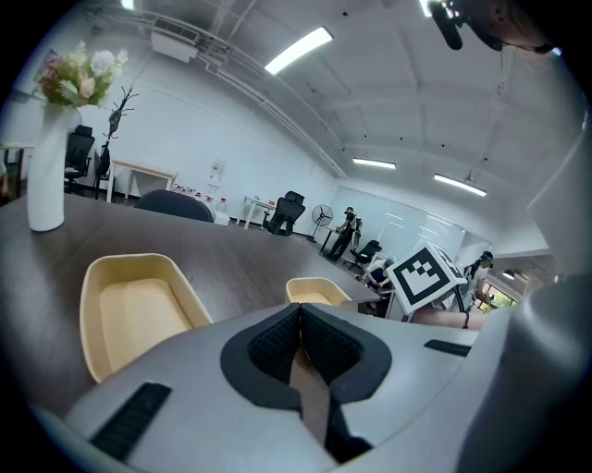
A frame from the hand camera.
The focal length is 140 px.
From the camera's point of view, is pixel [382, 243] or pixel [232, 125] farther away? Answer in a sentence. Pixel [382, 243] is further away.
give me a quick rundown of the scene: A gripper with dark jaws is in front of a dark tabletop holding tan trays and a white vase of flowers. Behind it is a bright room with white walls, office chairs, desks and a standing fan. A couple of people are in the background, and a cube with a black-and-white marker is on the right.
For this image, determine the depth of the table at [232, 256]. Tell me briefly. 35 centimeters, roughly.
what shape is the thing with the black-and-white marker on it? It's a cube.
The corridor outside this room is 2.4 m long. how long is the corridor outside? 2.4 m
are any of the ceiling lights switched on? Yes, they're lit.
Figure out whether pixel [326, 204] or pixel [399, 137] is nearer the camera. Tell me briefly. Pixel [399, 137], by the look of it.
